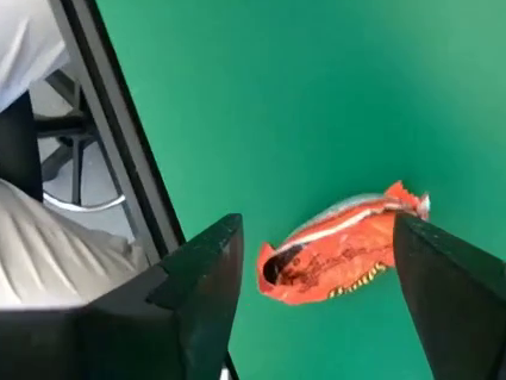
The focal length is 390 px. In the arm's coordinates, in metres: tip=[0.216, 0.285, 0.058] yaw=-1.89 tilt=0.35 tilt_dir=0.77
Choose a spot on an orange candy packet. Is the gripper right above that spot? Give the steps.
Orange candy packet: at (338, 256)
Going straight down, the gripper lands at: (354, 182)
Error right in the picture ≈ -0.002 m
Error up in the picture ≈ -0.026 m
Picture right, in the arm's axes = (cos(yaw), sin(yaw)) = (cos(-1.89), sin(-1.89)) = (-0.314, -0.949)
Picture up, in the arm's axes = (-sin(yaw), cos(yaw)) = (0.949, -0.314)
Move = error right · picture right + error up · picture up = -0.002 · (-0.314, -0.949) + (-0.026) · (0.949, -0.314) = (-0.024, 0.010) m
Goal = tip + move = (0.216, 0.285) + (-0.024, 0.010) = (0.192, 0.295) m
Distance to move = √((-0.024)² + 0.010²) = 0.026 m
Lined up (within 0.02 m)? 0.026 ≥ 0.02, so no
